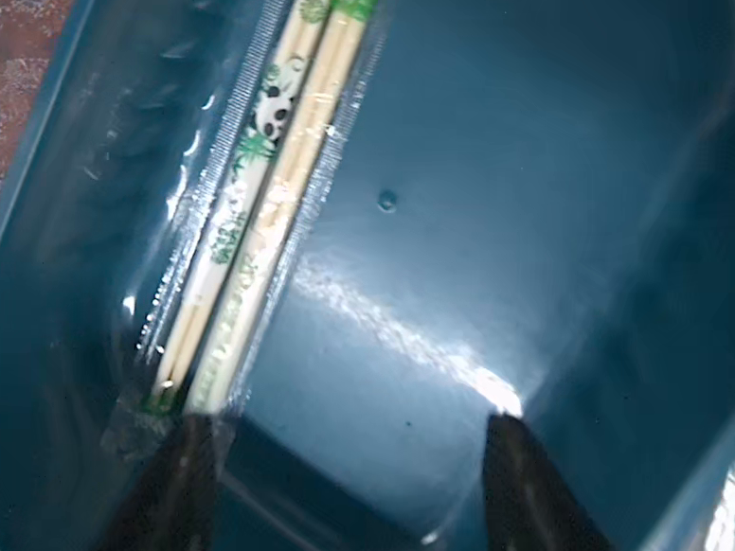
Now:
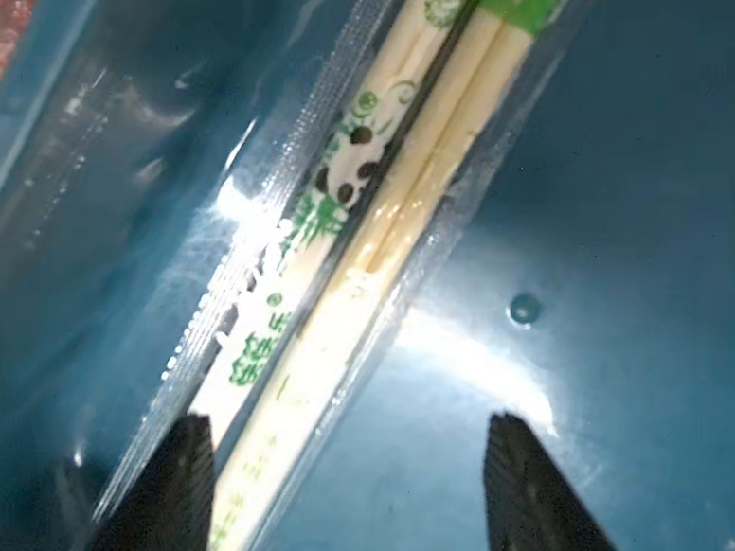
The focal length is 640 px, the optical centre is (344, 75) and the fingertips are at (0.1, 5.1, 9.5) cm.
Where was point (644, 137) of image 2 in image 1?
[443, 77]
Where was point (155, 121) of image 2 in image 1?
[152, 96]
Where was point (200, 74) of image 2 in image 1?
[176, 66]
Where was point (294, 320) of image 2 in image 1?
[247, 216]
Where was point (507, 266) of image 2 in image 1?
[373, 170]
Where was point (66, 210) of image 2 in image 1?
[106, 159]
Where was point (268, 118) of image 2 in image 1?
[218, 88]
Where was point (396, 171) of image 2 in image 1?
[298, 113]
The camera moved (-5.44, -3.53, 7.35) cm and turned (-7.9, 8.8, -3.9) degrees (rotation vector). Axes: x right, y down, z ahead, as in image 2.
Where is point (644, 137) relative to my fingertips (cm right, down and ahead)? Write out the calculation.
In image 1: (443, 77)
Lens distortion: small
Corrected for the turn = (443, 77) rotated by (7.9, -8.8, 3.9) degrees = (347, -8)
Parallax in x = 347 − 644 = -297 px
Pixels from centre = 347 − 344 = 3 px
Depth = (focal length × move right − pixels from centre × move ahead) ÷ parallax = (640 × (-5.44) − 3 × 7.35) ÷ (-297) = (-3481.6 − 22.05) ÷ (-297) = -3503.65 ÷ (-297) = 11.8 cm
Right of the camera = (x − centre x) × depth ÷ focal length = (644 − 344) × 11.8 ÷ 640 = 5.5 cm
Down from the camera = (y − centre y) × depth ÷ focal length = (137 − 75) × 11.8 ÷ 640 = 1.1 cm
Offset = (right, down, depth) − fingertips = (5.5, 1.1, 11.8) − (0.1, 5.1, 9.5) = (5.4, -4.0, 2.3) cm
Would the fingertips close on that exact spot? no
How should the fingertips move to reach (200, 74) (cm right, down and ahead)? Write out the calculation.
In image 1: (176, 66)
Lens distortion: small
Corrected for the turn = (176, 66) rotated by (7.9, -8.8, 3.9) degrees = (67, -42)
Parallax in x = 67 − 200 = -133 px
Pixels from centre = 67 − 344 = -277 px
Depth = (focal length × move right − pixels from centre × move ahead) ÷ parallax = (640 × (-5.44) − (-277) × 7.35) ÷ (-133) = (-3481.6 − (-2035.95)) ÷ (-133) = -1445.65 ÷ (-133) = 10.9 cm
Right of the camera = (x − centre x) × depth ÷ focal length = (200 − 344) × 10.9 ÷ 640 = -2.5 cm
Down from the camera = (y − centre y) × depth ÷ focal length = (74 − 75) × 10.9 ÷ 640 = 0.0 cm
Offset = (right, down, depth) − fingertips = (-2.5, 0.0, 10.9) − (0.1, 5.1, 9.5) = (-2.6, -5.1, 1.4) cm
Would the fingertips close on that exact spot? no
